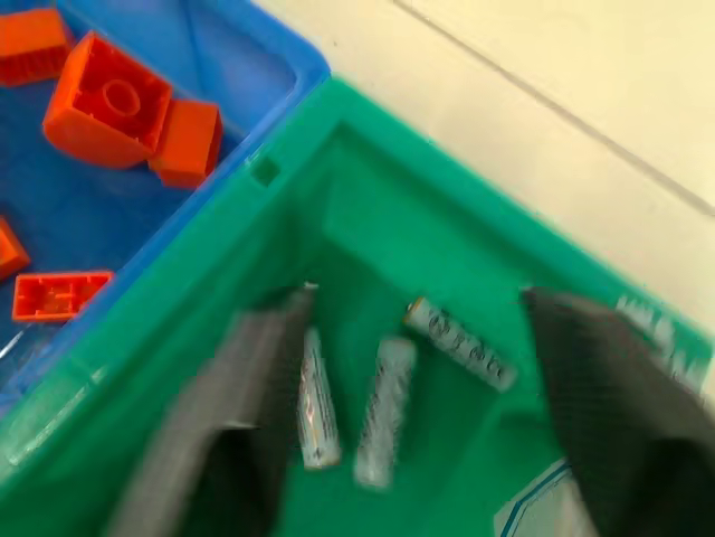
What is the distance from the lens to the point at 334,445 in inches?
6.39

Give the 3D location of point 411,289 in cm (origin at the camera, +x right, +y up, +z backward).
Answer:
(2.5, -0.9, -18.1)

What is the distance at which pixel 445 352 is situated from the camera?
181 millimetres

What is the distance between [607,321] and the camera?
7.5cm

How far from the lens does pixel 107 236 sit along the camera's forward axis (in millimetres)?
174

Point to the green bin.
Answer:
[370, 191]

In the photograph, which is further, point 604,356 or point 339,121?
point 339,121

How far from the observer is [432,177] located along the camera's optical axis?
0.119 m

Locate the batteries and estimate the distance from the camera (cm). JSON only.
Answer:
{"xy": [460, 336], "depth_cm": 17.6}

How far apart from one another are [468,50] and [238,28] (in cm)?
12.5

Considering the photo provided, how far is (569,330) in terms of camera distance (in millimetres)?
77

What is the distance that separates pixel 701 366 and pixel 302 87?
142 millimetres

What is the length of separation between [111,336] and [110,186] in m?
0.100

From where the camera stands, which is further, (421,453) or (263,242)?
(421,453)

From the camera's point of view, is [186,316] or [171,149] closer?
[186,316]

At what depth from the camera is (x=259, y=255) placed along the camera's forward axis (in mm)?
134

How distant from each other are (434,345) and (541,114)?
0.130 meters

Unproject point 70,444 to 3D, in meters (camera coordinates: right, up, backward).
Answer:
(-0.066, -0.042, -0.103)

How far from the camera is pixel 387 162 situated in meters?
0.123
